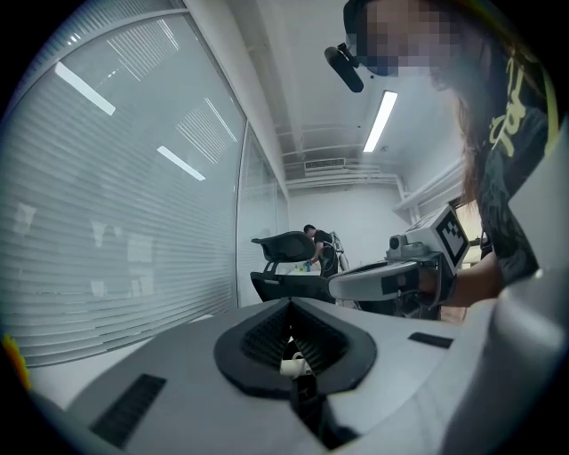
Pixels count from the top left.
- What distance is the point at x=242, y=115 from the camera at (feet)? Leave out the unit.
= 3.4
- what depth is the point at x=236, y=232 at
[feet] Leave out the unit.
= 2.9
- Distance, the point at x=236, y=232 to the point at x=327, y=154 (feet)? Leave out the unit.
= 10.1
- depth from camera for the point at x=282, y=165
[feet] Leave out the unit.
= 9.6
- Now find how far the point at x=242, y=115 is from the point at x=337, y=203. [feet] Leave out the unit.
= 9.3
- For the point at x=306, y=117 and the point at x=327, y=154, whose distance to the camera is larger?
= point at x=327, y=154
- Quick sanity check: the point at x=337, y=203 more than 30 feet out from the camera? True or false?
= False
